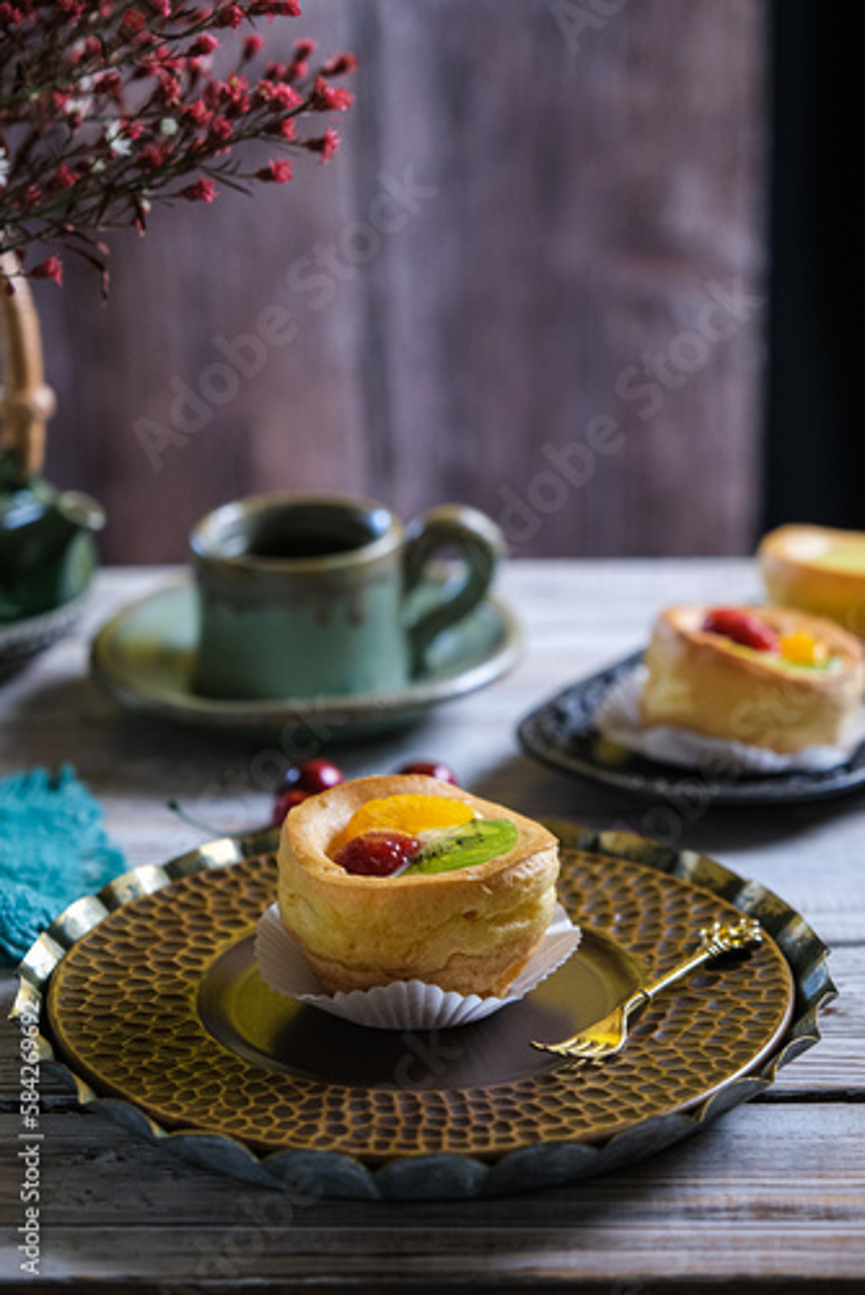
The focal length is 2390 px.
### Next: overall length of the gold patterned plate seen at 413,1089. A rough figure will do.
198 millimeters

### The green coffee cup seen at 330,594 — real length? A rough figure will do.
115 millimeters

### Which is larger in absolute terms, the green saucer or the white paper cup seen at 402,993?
the green saucer

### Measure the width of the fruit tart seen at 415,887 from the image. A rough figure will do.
73 millimeters

